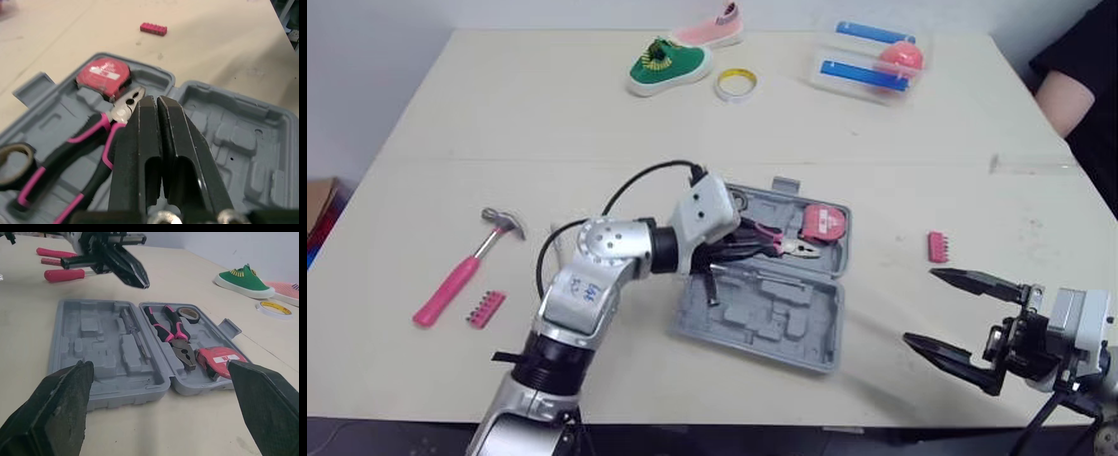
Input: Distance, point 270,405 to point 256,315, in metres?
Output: 0.440m.
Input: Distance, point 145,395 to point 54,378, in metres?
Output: 0.116m.
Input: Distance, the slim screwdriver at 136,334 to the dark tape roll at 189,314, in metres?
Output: 0.135m.
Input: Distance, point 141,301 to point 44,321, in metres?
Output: 0.181m.
